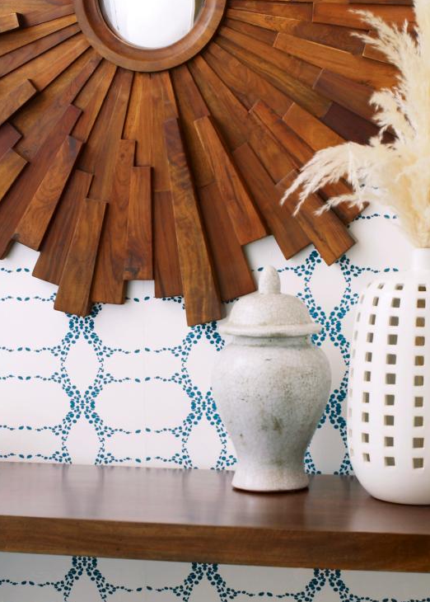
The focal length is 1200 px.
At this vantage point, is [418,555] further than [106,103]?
No

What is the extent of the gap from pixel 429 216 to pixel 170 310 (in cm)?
56

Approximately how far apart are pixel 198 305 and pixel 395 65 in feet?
1.85

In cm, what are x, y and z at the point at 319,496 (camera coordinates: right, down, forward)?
(18, 33, 201)

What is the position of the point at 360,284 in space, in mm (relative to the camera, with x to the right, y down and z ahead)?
(268, -29, 2209)

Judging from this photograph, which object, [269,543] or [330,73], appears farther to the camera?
[330,73]

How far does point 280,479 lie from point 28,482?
1.53 ft

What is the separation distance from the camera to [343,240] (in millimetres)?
2189

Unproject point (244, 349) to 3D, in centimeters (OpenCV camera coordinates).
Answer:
(5, 8, 201)

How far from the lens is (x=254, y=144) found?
2213 mm

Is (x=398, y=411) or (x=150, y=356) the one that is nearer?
(x=398, y=411)

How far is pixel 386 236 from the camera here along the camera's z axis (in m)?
2.20

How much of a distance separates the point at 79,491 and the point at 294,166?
0.70 metres

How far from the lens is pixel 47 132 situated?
7.58ft

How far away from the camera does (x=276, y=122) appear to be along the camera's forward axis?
220 cm

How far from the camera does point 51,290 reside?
2.36 m

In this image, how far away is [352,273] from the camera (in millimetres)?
2210

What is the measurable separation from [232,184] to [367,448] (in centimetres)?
57

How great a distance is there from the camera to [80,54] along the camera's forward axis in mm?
2288

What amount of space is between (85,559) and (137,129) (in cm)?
85

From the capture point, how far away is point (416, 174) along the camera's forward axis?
197 cm
